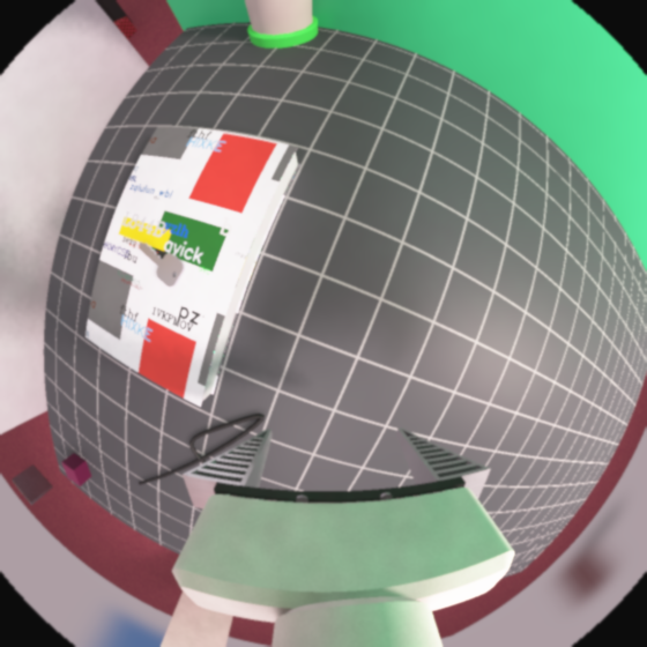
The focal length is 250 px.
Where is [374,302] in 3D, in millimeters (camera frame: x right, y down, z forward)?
(43, -18, 211)

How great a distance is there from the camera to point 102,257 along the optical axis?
0.565 feet

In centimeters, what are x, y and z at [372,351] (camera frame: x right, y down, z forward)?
(4.3, 2.5, 21.5)

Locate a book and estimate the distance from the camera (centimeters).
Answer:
(205, 229), 17.3 centimeters

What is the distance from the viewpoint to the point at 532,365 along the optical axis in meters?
0.221

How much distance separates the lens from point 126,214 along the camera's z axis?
168 mm

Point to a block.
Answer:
[80, 468]

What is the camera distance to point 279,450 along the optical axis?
226 millimetres

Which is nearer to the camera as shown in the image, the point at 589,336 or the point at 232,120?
the point at 232,120

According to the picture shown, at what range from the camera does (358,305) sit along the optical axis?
0.692ft

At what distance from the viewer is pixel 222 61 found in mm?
173

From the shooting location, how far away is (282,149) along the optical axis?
0.545 ft

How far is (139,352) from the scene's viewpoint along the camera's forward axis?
0.183m

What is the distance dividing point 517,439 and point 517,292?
7.34 inches

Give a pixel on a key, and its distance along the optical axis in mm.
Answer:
(165,265), 172 mm

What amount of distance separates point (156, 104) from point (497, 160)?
16.18 inches

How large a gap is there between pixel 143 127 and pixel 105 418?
0.364 meters

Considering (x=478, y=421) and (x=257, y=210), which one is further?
(x=478, y=421)

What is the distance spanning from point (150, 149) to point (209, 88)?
111 mm
